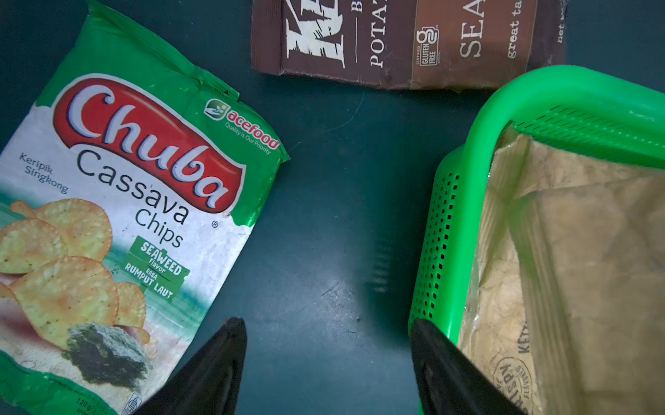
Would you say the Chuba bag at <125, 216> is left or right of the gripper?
left
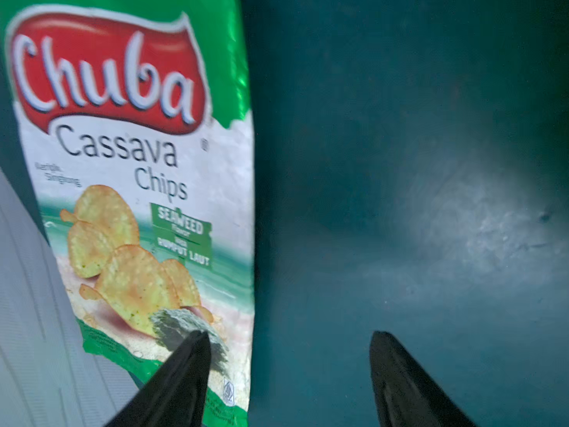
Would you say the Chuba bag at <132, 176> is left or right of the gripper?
left
